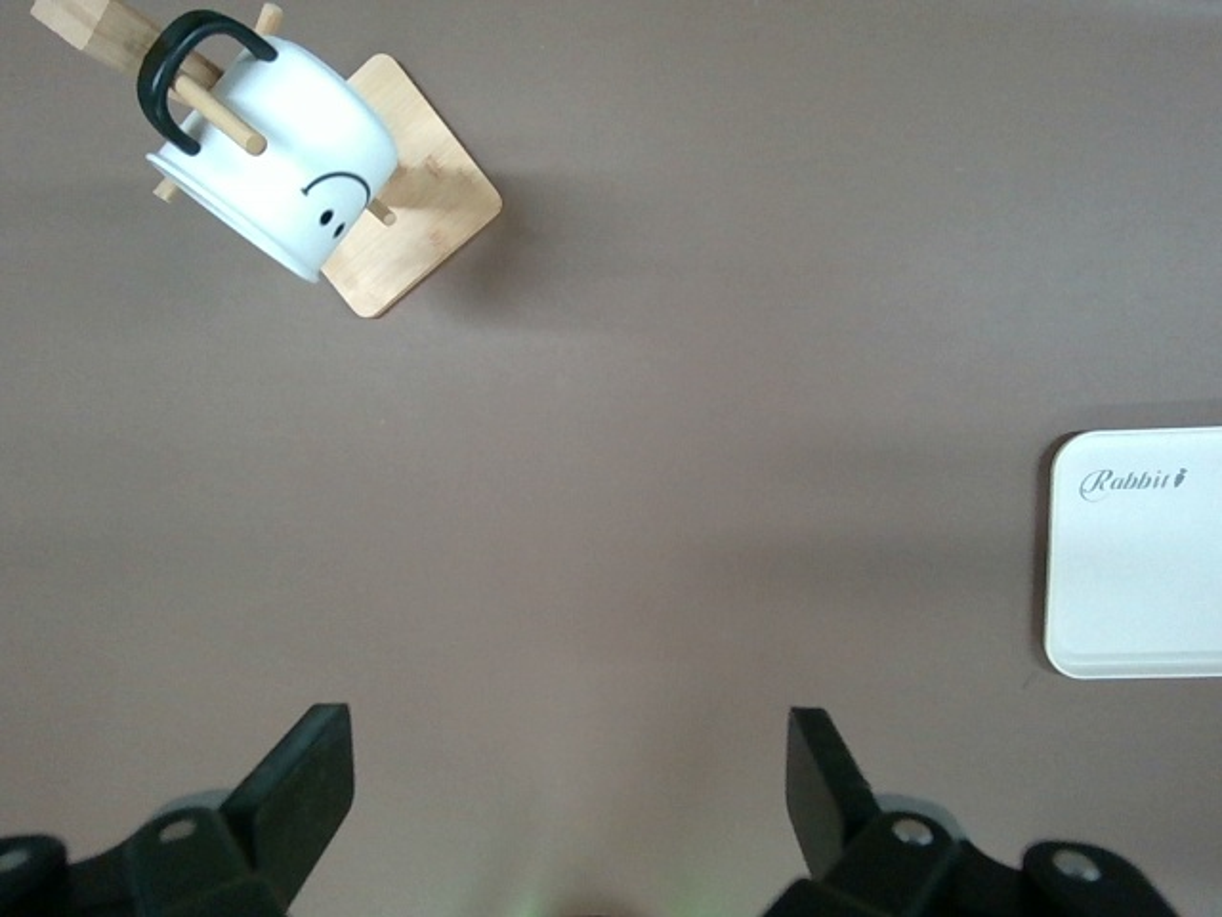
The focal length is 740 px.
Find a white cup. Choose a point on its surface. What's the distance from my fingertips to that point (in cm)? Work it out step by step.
Where the fingertips would meet: pixel (570, 746), depth ~ 16.4 cm
White cup: pixel (294, 199), depth ~ 35.9 cm
Forward = object depth - fingertip depth = 35.9 - 16.4 = 19.5 cm
Right of the fingertips ~ -14.7 cm
Down from the fingertips ~ -19.3 cm
Total distance = sqrt(forward**2 + right**2 + down**2) = sqrt(19.5**2 + (-14.7)**2 + (-19.3)**2) = 31.1 cm
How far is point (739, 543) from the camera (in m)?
0.660
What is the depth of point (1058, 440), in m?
0.633
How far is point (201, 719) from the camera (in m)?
0.713
